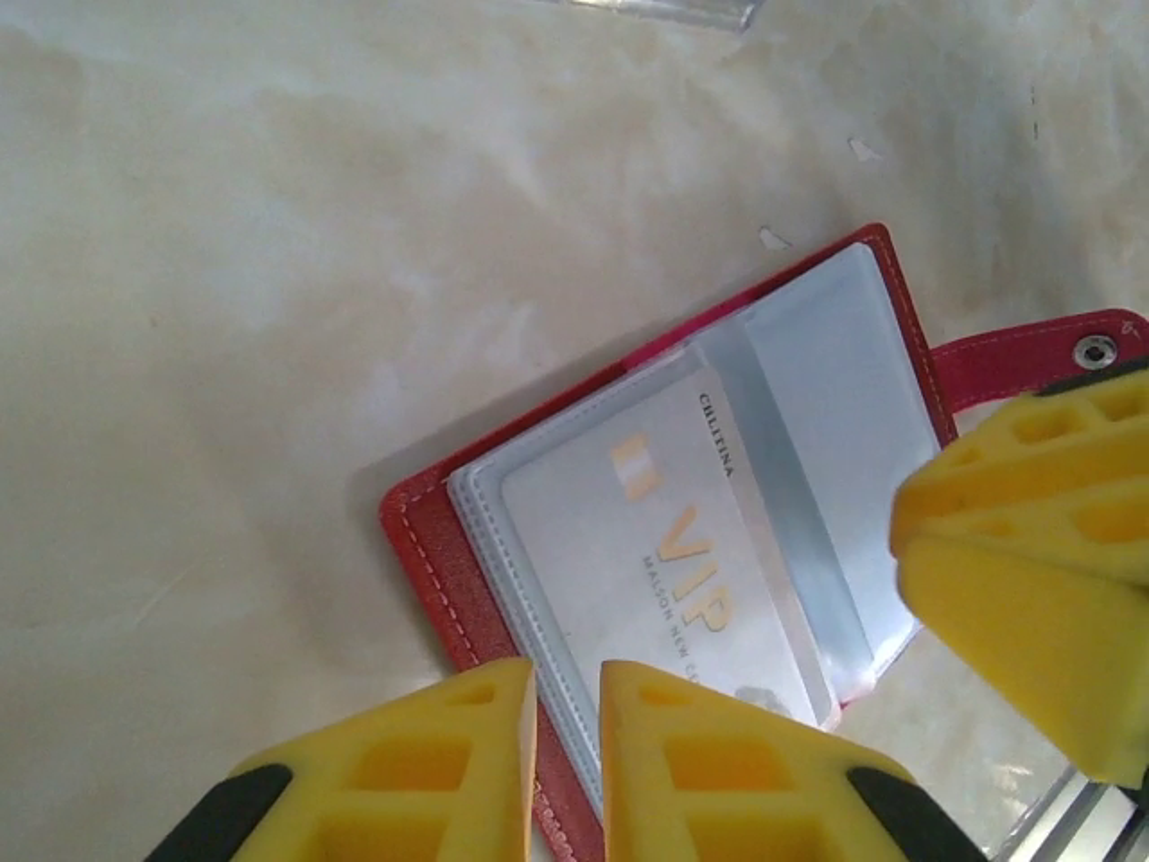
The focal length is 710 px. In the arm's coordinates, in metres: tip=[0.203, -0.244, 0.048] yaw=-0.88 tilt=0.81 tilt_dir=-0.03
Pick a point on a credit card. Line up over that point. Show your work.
Credit card: at (665, 539)
Spot straight below the gripper: (464, 657)
Gap right in the picture ≈ 0.037 m
Gap up in the picture ≈ 0.020 m
Picture right, in the arm's axes = (cos(yaw), sin(yaw)) = (cos(-0.88), sin(-0.88)) = (0.637, -0.771)
Picture up, in the arm's axes = (-sin(yaw), cos(yaw)) = (0.771, 0.637)
Move = gap right × picture right + gap up × picture up = 0.037 × (0.637, -0.771) + 0.020 × (0.771, 0.637) = (0.039, -0.016) m
Target = tip + move = (0.203, -0.244) + (0.039, -0.016) = (0.242, -0.260) m
Length of the move = √(0.039² + (-0.016)²) = 0.042 m
Lined up already (within 0.02 m)? 0.042 ≥ 0.02, so no
